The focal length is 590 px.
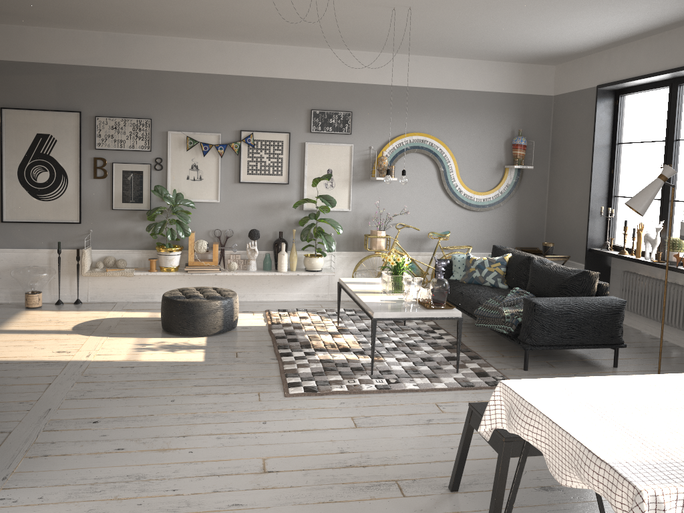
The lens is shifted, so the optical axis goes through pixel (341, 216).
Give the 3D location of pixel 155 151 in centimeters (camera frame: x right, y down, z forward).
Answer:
(-210, -73, 668)

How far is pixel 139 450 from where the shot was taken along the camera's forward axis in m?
3.25

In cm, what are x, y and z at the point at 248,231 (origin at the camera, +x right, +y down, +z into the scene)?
(-110, 18, 695)

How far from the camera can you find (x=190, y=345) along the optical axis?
204 inches

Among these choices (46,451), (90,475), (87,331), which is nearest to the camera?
(90,475)

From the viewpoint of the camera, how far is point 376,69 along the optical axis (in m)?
7.08

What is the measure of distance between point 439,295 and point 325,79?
3.35 meters

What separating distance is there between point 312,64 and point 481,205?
2.72 m

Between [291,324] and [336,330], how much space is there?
0.48 meters

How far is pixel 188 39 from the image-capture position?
664 cm

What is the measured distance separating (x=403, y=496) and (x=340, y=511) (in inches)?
13.4

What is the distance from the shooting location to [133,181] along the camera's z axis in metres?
6.64

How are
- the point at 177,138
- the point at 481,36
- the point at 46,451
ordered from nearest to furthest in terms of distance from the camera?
the point at 46,451 < the point at 481,36 < the point at 177,138

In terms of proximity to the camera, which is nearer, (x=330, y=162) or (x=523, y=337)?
(x=523, y=337)

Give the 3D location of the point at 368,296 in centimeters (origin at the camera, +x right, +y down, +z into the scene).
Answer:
(23, 69, 507)

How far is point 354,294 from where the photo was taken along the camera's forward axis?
5.16m

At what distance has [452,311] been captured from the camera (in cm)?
462

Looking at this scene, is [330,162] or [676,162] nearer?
[676,162]

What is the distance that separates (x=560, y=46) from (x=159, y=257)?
4.94 metres

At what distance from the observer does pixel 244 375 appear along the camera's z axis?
4.47m

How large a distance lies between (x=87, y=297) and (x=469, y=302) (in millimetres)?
4205

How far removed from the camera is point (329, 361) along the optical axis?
482cm

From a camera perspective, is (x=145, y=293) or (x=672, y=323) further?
(x=145, y=293)
